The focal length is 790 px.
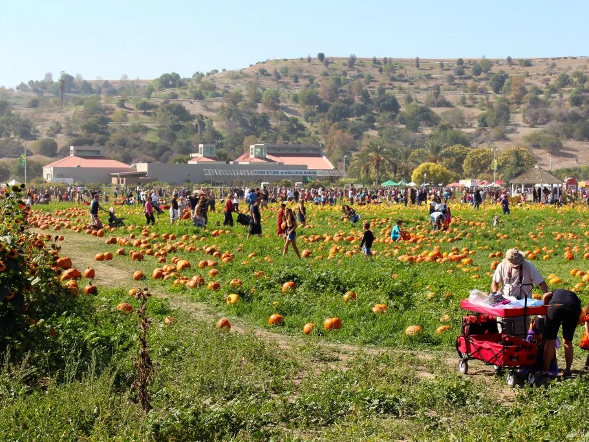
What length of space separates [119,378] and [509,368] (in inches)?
170

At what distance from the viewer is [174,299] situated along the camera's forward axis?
563 inches

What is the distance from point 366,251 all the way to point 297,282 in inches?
189

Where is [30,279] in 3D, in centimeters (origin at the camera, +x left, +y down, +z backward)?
(301, 67, -901)

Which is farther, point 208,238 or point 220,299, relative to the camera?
point 208,238

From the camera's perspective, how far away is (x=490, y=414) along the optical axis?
7667 millimetres

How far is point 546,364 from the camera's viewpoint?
8.97 m

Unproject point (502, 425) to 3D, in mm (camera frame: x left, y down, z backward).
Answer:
(-1859, 1830, -7116)

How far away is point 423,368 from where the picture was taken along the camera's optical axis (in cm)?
957

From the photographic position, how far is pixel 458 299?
13041 mm

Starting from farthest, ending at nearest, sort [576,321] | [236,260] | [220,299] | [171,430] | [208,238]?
[208,238] → [236,260] → [220,299] → [576,321] → [171,430]

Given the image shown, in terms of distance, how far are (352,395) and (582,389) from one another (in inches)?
91.9

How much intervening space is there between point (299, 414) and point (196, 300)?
22.3ft

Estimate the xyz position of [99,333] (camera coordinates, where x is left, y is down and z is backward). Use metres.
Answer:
(2.42, 1.40, -9.84)

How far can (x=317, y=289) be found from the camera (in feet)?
47.0

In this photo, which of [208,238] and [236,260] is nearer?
[236,260]

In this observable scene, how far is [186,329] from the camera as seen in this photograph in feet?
36.0

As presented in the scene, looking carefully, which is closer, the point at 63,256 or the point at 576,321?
the point at 576,321

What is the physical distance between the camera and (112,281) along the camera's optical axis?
1633cm

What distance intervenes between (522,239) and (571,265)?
5.44 meters

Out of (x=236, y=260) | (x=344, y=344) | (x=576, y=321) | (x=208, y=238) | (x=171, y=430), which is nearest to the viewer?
(x=171, y=430)

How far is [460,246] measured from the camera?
910 inches

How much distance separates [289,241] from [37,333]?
1173cm
